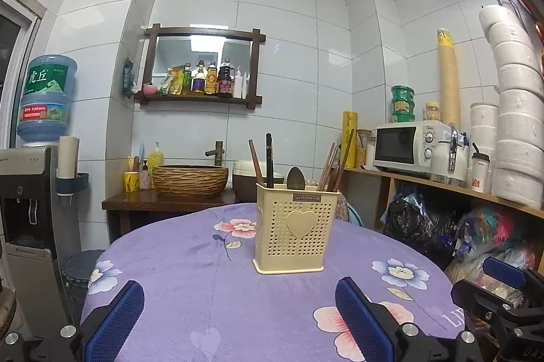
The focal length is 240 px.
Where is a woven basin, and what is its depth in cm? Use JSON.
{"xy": [171, 179], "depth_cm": 100.6}
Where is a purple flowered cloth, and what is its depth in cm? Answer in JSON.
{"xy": [231, 356], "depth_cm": 22.2}
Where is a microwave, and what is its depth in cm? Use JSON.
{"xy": [404, 146], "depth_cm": 93.1}
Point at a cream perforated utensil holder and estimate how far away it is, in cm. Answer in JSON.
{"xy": [294, 221], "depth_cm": 39.5}
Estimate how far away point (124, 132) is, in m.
1.17
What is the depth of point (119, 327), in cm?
8.0
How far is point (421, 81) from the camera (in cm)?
101.5
